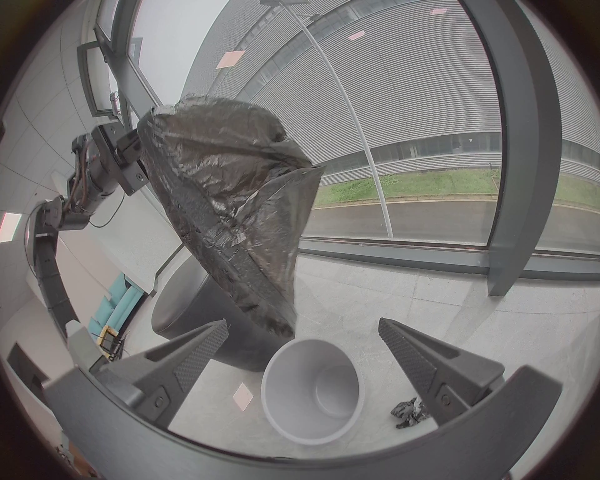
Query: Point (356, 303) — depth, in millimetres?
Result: Close to 551 millimetres.
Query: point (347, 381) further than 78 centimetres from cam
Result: no
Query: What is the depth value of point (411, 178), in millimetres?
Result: Maybe 417 millimetres.
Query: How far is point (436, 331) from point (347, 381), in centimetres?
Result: 29.2 centimetres or so.
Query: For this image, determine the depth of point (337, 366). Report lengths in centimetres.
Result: Depth: 40.2 centimetres.
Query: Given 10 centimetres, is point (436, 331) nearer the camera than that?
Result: no
